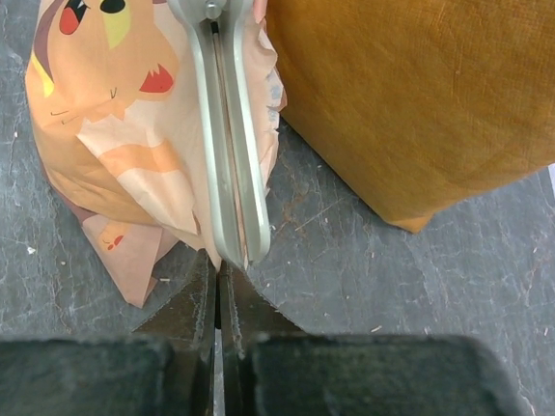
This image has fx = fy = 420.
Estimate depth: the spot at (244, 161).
11.9 cm
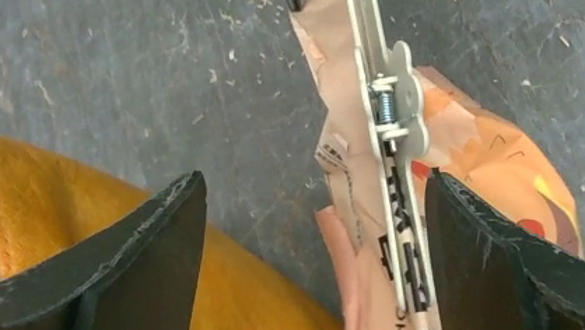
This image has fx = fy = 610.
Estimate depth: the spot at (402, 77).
22.7 cm
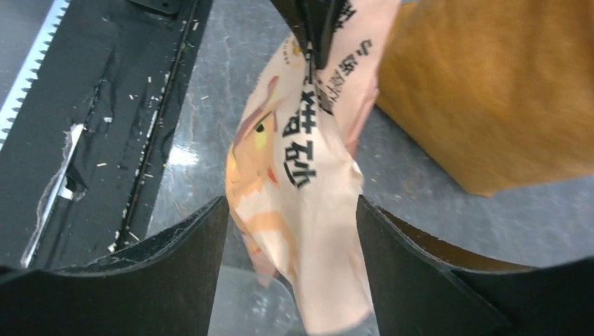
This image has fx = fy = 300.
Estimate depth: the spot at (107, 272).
6.3 cm
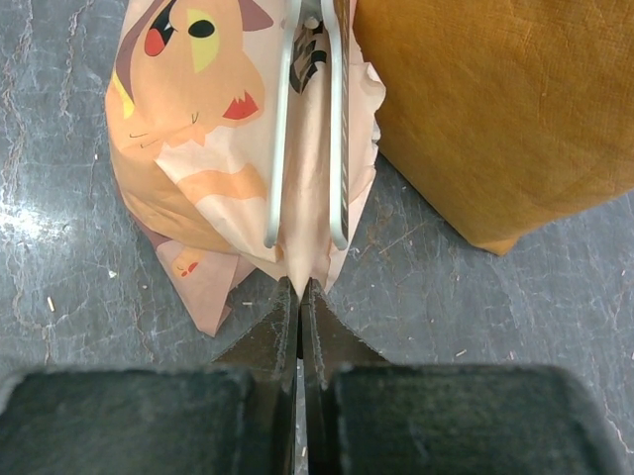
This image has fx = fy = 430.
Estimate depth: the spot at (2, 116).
23.5 cm
